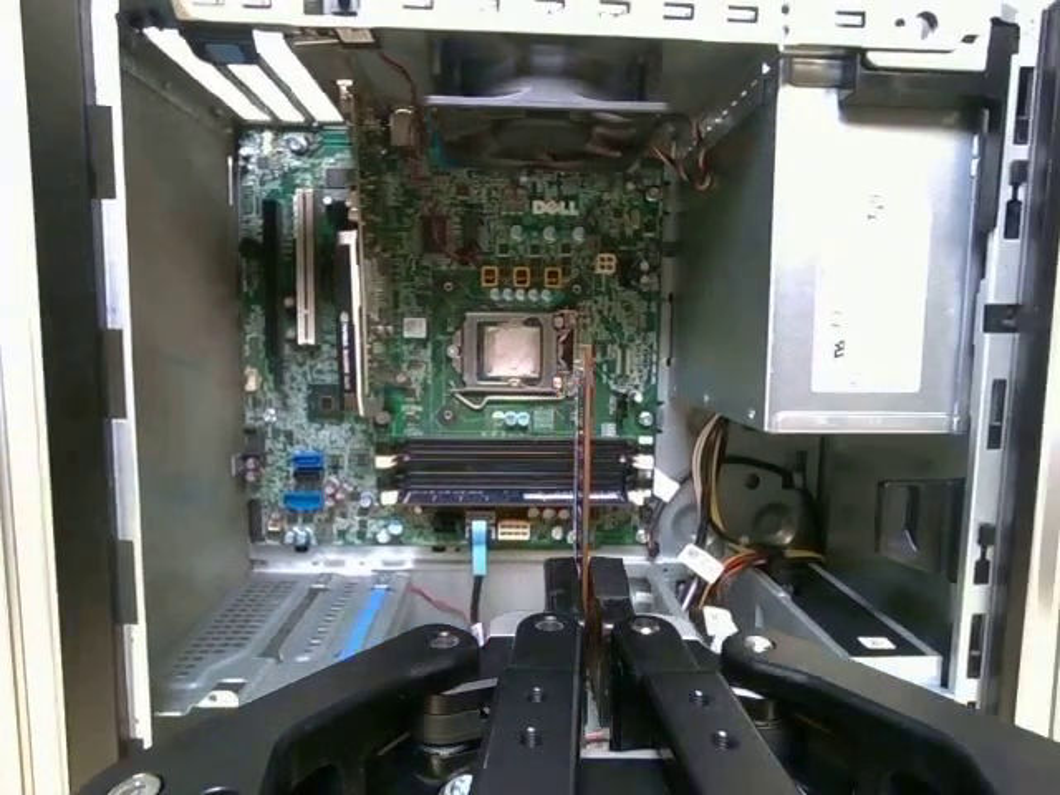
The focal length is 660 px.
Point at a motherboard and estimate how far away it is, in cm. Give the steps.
Pixel: (424, 297)
Endpoints: (244, 329), (658, 333)
Span in pixels = √((658 - 244)² + (333 - 329)²) = 414 px
Actual span ≈ 24.3 cm
Distance from the camera = focal length × actual span / span in pixels = 660 × 24.3 / 414 = 38.7 cm
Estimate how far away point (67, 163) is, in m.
0.22
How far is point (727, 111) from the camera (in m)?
0.29
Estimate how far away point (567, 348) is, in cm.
38.7
